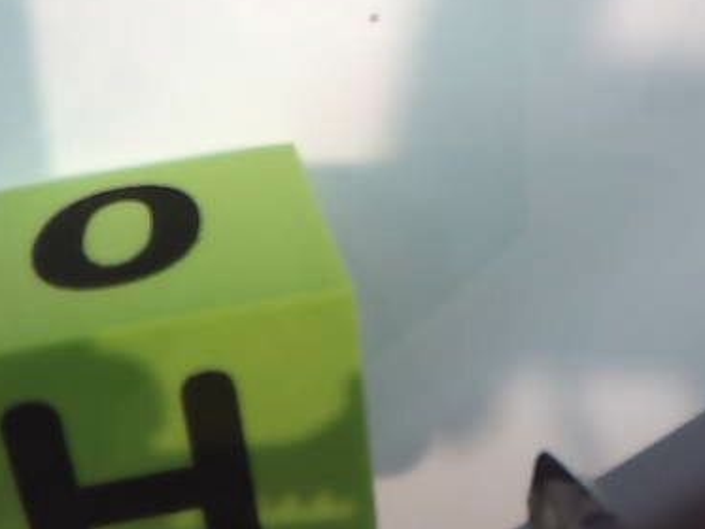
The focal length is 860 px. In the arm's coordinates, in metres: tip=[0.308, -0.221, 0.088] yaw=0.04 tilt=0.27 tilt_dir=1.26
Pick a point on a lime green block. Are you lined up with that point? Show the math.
Lime green block: at (133, 369)
Spot straight below the gripper: (193, 449)
Offset right in the image ≈ -0.008 m
Offset up in the image ≈ 0.011 m
Image right, in the arm's axes = (cos(yaw), sin(yaw)) = (cos(0.04), sin(0.04)) = (0.999, 0.040)
Image up, in the arm's axes = (-sin(yaw), cos(yaw)) = (-0.040, 0.999)
Move = offset right × image right + offset up × image up = -0.008 × (0.999, 0.040) + 0.011 × (-0.040, 0.999) = (-0.008, 0.011) m
New position = tip + move = (0.308, -0.221) + (-0.008, 0.011) = (0.300, -0.210) m
Distance to move = √((-0.008)² + 0.011²) = 0.014 m
Lined up (within 0.02 m)? 0.014 < 0.02, so yes
